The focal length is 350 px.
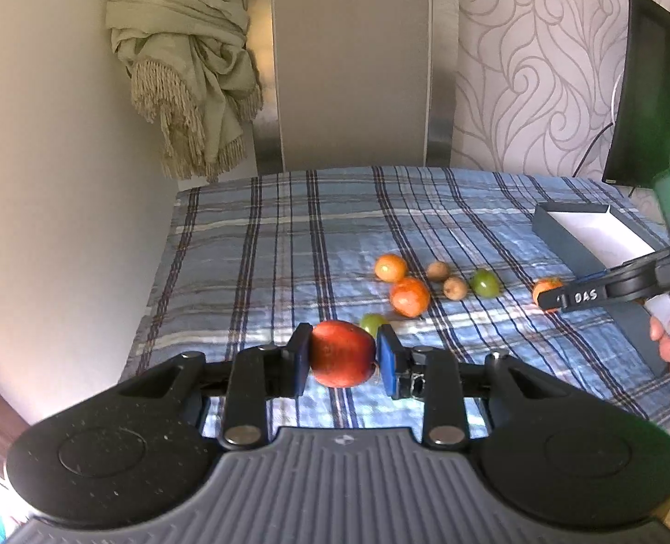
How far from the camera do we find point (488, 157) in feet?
2.37

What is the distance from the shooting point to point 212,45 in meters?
0.43

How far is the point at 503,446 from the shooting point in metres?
0.05

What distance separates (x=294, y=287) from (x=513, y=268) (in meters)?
0.26

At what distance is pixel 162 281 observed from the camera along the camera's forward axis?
1.330 feet

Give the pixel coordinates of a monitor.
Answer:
(666, 91)

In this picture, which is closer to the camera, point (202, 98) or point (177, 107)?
point (177, 107)

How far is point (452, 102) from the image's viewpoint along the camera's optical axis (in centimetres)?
58.7

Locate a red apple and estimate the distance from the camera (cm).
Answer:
(342, 353), 13.3 cm

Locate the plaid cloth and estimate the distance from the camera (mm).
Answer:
(300, 239), 445 mm

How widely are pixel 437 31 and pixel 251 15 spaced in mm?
339

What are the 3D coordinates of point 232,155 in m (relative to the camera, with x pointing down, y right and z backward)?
(-0.199, -0.179, -0.559)

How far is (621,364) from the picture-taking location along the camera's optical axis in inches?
9.39

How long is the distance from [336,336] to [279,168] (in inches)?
22.96

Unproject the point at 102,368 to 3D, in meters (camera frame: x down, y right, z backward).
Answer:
(0.134, -0.312, -0.375)

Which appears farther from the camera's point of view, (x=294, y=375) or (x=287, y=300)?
(x=287, y=300)

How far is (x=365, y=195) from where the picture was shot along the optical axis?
52.4 centimetres

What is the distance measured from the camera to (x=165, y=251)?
45.2cm

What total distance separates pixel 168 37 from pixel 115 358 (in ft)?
1.50

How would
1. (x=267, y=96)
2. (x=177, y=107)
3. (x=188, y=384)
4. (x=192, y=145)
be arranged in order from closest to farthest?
(x=188, y=384) < (x=177, y=107) < (x=192, y=145) < (x=267, y=96)
